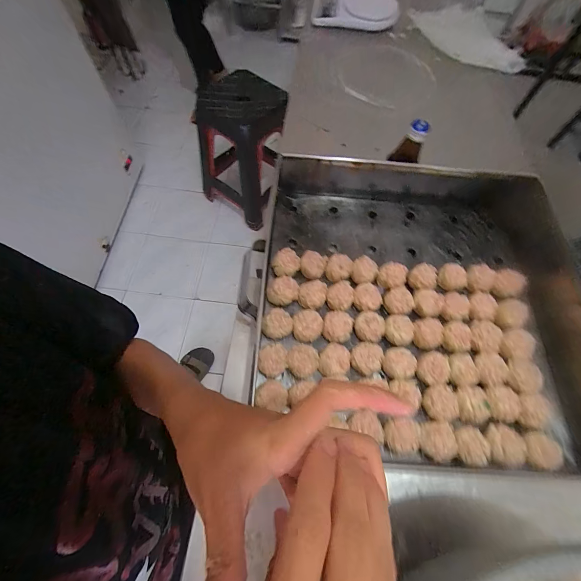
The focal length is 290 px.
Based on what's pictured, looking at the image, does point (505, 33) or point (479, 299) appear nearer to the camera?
point (479, 299)

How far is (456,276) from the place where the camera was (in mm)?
430

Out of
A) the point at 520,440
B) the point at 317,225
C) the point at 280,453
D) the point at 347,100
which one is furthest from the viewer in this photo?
the point at 347,100

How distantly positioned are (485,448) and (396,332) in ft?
0.514

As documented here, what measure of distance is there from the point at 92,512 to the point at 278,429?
0.221 meters

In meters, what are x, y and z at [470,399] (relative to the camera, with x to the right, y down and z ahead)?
(0.217, 0.131, 0.354)

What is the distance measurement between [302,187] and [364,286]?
0.191 meters

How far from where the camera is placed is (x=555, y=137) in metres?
1.668

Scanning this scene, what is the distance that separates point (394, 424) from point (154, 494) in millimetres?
279

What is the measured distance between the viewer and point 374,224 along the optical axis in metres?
0.480

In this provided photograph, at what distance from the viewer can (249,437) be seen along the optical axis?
18.5cm

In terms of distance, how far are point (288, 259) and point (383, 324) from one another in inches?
6.20

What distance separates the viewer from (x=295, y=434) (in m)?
0.174

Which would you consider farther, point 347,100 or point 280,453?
point 347,100

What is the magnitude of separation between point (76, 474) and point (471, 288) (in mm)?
521

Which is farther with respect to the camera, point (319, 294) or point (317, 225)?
point (317, 225)

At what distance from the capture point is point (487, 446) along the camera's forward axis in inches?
13.07

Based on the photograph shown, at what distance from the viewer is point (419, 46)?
31.17 inches

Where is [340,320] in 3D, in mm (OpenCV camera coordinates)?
(67, 40, 395)

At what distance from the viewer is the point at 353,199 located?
19.17 inches

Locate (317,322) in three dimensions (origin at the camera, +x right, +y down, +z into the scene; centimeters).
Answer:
(3.5, 4.1, 38.4)

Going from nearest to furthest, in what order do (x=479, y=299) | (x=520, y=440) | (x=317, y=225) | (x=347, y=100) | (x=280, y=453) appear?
(x=280, y=453), (x=520, y=440), (x=479, y=299), (x=317, y=225), (x=347, y=100)

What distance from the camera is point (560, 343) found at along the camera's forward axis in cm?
40.3
